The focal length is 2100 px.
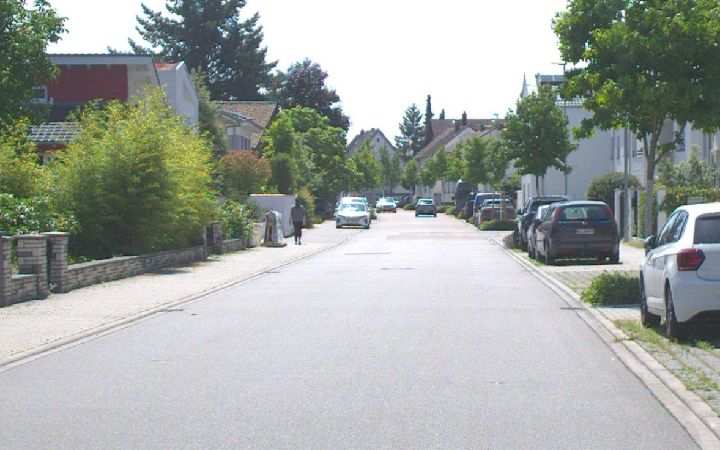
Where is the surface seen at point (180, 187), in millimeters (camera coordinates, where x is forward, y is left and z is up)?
(45534, 3893, 803)

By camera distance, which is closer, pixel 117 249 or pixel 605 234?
pixel 117 249

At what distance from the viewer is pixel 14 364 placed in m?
19.8

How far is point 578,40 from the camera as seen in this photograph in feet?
104

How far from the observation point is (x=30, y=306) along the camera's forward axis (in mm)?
29305

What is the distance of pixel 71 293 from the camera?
33.1 metres

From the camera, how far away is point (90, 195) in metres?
44.8

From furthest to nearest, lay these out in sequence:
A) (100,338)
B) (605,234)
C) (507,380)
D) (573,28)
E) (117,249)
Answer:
(605,234), (117,249), (573,28), (100,338), (507,380)

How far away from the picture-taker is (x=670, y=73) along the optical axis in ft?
102

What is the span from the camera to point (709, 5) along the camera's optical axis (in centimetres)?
2996

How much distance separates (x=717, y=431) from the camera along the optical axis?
13.9 meters

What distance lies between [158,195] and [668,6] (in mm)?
17174

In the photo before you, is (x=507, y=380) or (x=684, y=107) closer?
(x=507, y=380)

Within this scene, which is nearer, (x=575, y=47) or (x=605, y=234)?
(x=575, y=47)

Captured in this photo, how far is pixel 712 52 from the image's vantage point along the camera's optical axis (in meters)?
30.4

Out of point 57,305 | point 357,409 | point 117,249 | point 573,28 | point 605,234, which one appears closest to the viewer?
point 357,409

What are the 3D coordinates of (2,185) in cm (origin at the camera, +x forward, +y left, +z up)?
(3926, 665, 73)

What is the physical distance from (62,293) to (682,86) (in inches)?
403

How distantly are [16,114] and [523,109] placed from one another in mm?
23997

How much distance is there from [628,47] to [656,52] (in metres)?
0.71

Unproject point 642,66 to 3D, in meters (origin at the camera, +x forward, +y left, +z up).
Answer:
(30.12, -4.06, 2.26)

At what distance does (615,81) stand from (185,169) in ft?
56.2

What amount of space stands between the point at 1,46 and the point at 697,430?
39.8 metres
